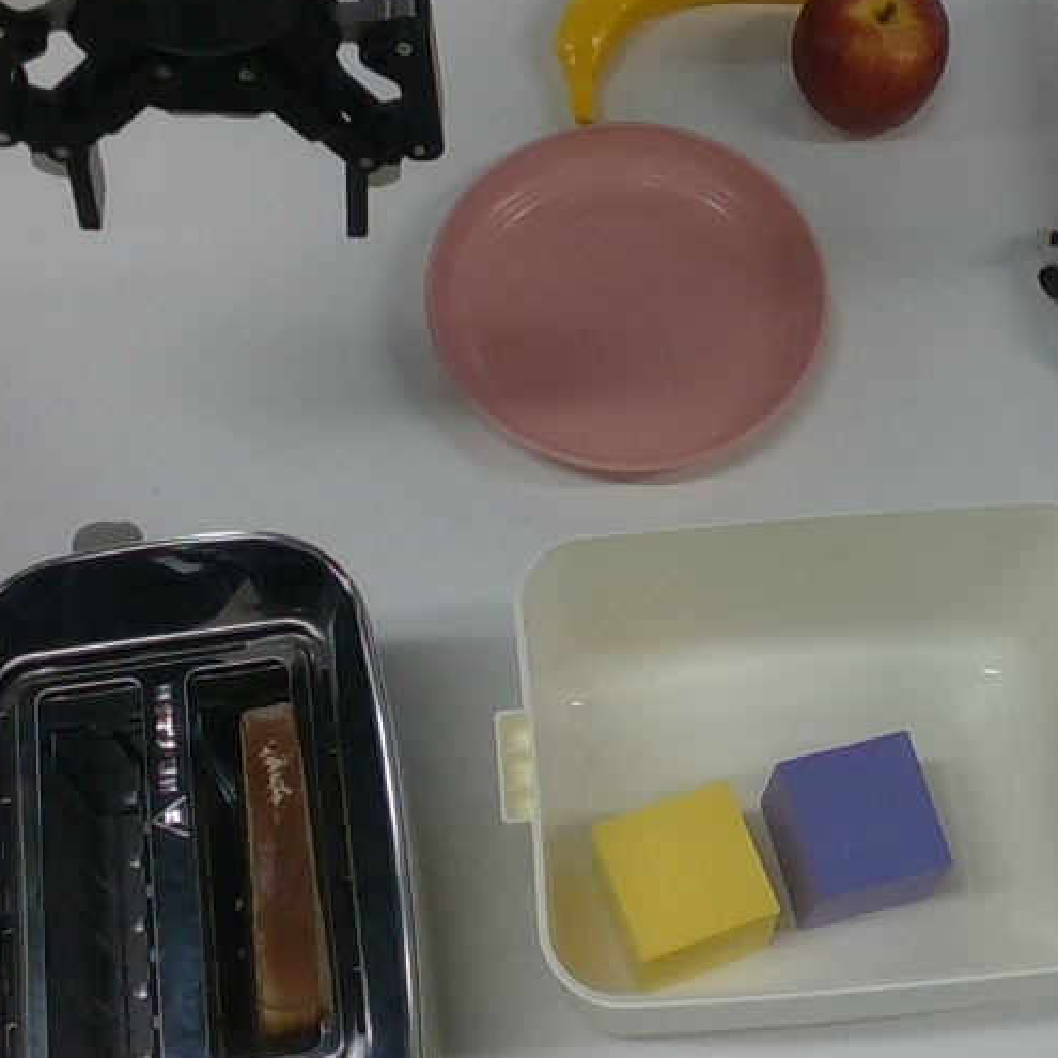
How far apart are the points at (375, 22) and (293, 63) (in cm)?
2.9
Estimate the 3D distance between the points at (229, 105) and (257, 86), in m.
0.023
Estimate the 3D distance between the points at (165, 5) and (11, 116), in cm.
9.8
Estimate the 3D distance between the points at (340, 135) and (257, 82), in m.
0.042
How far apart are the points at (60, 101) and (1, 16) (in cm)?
5.6
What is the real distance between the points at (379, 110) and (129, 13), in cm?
11.2
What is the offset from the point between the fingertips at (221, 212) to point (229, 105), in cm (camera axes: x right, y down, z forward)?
1.6, -2.6, -6.1
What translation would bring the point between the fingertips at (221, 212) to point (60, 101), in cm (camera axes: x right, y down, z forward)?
-4.4, -3.0, -4.6
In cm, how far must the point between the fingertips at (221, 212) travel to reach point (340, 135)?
7.1
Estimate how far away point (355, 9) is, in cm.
60.6
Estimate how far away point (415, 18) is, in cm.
60.7
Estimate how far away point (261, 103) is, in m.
0.613
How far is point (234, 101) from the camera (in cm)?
62.0
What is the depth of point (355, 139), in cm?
63.7
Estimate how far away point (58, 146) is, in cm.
63.1
